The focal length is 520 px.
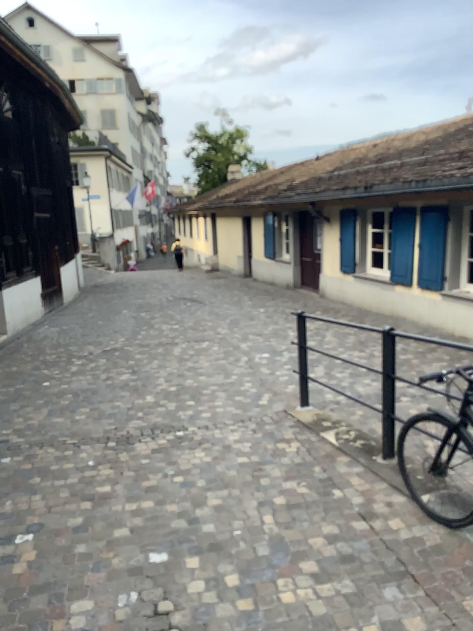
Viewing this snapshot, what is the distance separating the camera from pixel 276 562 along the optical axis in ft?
8.66

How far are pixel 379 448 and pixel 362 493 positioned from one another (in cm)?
65

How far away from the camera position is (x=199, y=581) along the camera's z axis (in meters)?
2.51

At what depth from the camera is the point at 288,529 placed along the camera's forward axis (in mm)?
2943

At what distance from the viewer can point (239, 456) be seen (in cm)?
402

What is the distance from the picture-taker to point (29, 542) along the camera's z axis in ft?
9.51

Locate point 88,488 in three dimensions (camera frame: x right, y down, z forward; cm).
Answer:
(-100, 123, 354)

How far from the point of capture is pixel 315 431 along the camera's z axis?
14.6 ft

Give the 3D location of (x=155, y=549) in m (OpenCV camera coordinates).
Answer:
(-0.43, 1.30, 2.79)

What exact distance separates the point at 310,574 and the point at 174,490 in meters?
1.22

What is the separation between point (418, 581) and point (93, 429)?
3.13m

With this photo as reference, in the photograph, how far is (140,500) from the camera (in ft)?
11.0

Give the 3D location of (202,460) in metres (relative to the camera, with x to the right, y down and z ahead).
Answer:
(-0.26, 1.16, 3.94)

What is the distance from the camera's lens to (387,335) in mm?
3516

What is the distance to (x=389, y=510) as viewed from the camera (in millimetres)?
3098
